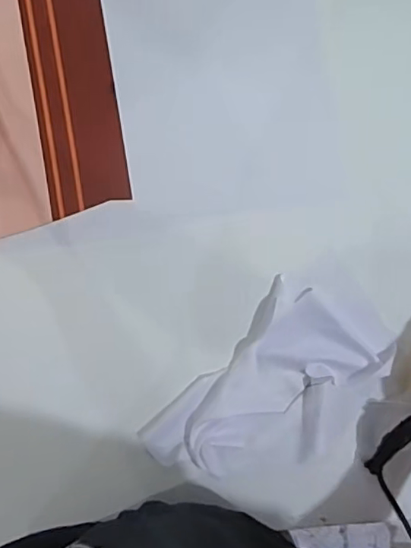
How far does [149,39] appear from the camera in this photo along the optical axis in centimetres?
63.5

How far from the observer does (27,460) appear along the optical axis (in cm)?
63.3

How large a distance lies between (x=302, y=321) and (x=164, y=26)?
390 mm

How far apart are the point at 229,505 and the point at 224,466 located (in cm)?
5.0

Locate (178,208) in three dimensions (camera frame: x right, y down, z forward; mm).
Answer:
(-32, -79, 635)

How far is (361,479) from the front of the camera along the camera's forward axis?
24.14 inches

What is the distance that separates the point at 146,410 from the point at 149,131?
0.336 m

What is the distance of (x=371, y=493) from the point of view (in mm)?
610

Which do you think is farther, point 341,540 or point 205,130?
point 341,540

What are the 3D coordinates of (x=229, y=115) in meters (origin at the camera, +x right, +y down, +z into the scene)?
(0.028, -0.192, 0.638)

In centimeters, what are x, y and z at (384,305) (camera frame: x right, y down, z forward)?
(21.1, 3.7, 62.3)

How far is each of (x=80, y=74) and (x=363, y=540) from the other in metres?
1.305

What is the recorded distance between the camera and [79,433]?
64.5 cm

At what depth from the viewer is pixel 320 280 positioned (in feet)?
2.054

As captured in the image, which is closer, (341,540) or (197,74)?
(197,74)

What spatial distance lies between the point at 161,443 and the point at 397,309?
0.321 meters

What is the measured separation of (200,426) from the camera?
61.3 centimetres

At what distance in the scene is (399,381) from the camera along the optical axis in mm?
618

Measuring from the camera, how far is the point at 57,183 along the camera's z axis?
0.636m

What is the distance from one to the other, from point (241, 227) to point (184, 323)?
0.442ft

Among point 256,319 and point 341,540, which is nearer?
point 256,319
